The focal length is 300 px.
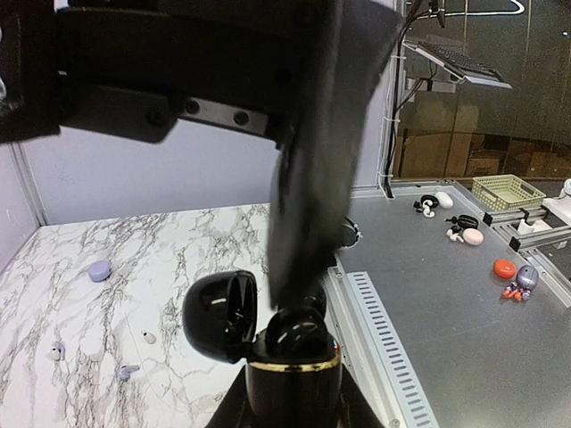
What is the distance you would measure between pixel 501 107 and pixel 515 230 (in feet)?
8.947

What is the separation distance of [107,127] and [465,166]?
332.8 centimetres

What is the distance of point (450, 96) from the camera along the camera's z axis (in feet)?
7.714

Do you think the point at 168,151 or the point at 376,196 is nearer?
the point at 168,151

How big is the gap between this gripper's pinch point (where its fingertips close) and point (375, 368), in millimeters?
319

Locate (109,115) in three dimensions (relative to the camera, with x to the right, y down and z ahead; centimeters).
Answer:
(-6.6, -3.8, 9.1)

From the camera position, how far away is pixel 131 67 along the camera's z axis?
0.273ft

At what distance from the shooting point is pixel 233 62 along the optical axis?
85mm

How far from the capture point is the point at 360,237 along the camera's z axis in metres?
0.616

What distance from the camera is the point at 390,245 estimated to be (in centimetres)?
58.9

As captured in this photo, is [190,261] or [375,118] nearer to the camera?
[190,261]

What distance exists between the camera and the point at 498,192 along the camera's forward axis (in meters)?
0.989

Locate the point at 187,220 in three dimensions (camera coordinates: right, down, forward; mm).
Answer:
(-240, 1, 674)

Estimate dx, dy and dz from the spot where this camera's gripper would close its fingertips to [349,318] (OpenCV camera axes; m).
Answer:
(0.087, 0.096, 0.340)

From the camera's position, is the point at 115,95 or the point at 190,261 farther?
the point at 190,261

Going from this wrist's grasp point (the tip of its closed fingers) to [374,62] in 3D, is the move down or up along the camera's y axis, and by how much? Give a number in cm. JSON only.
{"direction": "up", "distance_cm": 8.6}

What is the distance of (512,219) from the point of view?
656 mm

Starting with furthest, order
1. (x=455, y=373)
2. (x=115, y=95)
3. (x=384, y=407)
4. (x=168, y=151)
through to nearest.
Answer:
(x=168, y=151)
(x=455, y=373)
(x=384, y=407)
(x=115, y=95)

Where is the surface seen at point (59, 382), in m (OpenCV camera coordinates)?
(-0.335, 0.235, 0.301)

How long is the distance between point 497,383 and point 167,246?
635 millimetres

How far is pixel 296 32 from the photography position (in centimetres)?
7.7

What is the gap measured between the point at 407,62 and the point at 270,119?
2.257ft

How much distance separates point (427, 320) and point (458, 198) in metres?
0.473

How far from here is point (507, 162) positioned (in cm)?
282.3

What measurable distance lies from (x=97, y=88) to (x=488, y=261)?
0.662 meters

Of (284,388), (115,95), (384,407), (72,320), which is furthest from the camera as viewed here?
(72,320)

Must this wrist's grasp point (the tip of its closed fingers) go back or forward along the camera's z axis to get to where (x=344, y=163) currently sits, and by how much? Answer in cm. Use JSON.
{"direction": "back", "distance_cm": 5.2}
